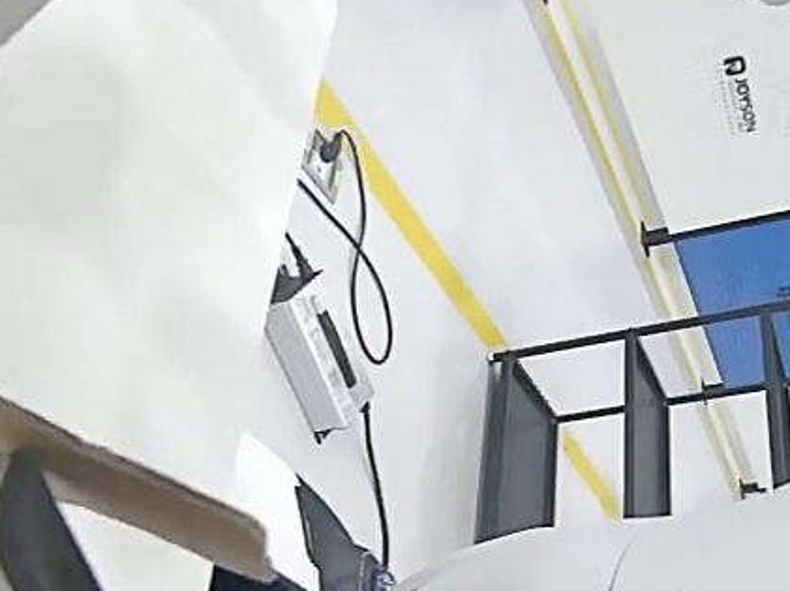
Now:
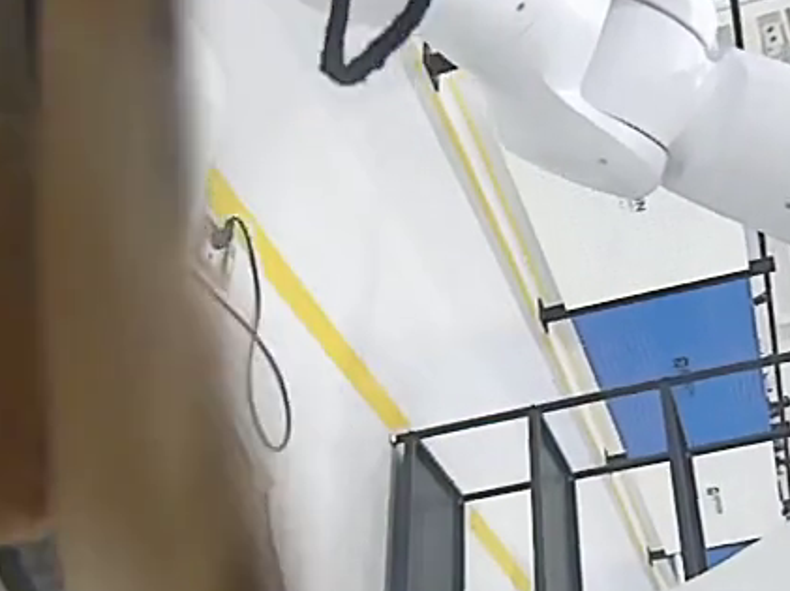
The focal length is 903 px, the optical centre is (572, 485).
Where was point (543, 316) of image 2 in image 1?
[645, 240]
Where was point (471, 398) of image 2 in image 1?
[570, 320]
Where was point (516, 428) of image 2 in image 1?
[613, 351]
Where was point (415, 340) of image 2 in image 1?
[517, 260]
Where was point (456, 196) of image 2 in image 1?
[563, 114]
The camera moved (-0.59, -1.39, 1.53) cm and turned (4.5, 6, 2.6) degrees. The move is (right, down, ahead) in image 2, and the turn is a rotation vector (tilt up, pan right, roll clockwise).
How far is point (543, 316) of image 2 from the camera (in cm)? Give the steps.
Match in image 1: (645, 240)
Lens distortion: small
Corrected for the turn = (645, 240) rotated by (-4.5, -6, -2.6) degrees = (540, 314)
Disparity in x = 540 - 543 = -3 px, too small to triangulate
Depth ~ 432.6 cm
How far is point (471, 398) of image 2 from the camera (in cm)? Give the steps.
Match in image 1: (570, 320)
Lens distortion: small
Corrected for the turn = (570, 320) rotated by (-4.5, -6, -2.6) degrees = (470, 394)
Disparity in y = 394 - 398 = -4 px, too small to triangulate
Depth ~ 304.5 cm
